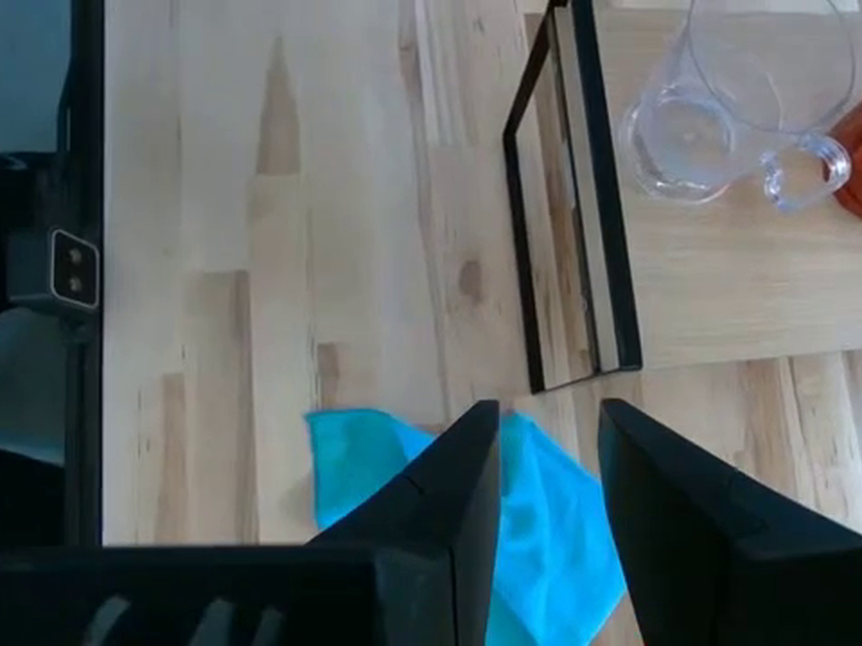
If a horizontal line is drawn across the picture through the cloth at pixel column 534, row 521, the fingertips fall above it.
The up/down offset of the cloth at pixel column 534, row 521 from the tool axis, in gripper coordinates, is 8.0 in down.
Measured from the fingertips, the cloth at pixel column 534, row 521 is 11.7 in away.
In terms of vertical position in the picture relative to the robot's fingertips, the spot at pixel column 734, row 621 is further down.
